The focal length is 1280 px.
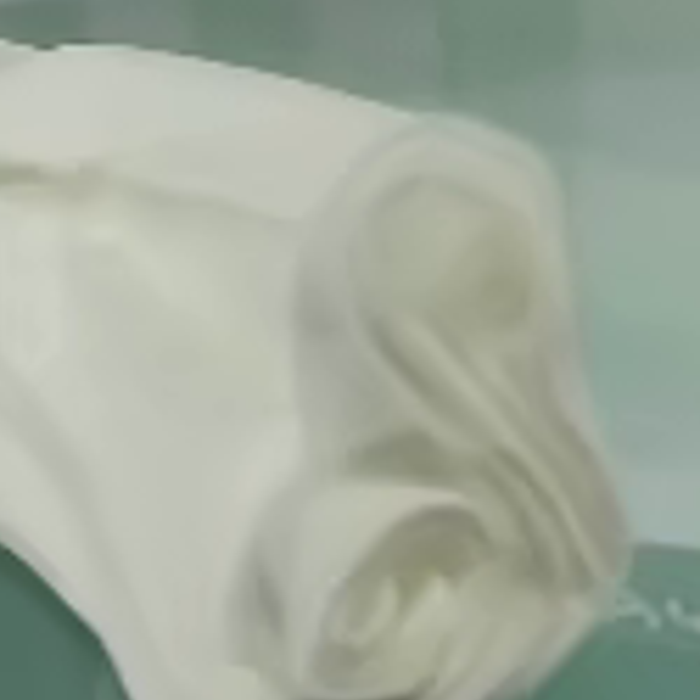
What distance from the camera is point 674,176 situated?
1.064 ft

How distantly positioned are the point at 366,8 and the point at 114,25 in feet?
0.292

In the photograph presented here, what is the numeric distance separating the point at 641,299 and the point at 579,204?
30 mm

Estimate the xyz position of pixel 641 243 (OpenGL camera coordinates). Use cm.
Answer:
(7.4, 2.7, -32.9)

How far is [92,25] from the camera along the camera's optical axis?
0.415 metres

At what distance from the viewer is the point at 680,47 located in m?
0.323

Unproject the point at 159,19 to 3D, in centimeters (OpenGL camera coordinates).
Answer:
(-5.8, 10.0, -40.2)

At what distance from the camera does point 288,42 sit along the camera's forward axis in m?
0.380

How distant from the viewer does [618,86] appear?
13.02 inches

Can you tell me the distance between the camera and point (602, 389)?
1.099ft

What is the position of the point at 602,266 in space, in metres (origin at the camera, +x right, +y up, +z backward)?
(0.065, 0.022, -0.334)

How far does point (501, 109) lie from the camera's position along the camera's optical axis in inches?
13.66

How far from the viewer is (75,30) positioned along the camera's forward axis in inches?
16.42

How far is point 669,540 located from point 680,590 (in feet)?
0.044

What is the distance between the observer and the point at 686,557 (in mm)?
325
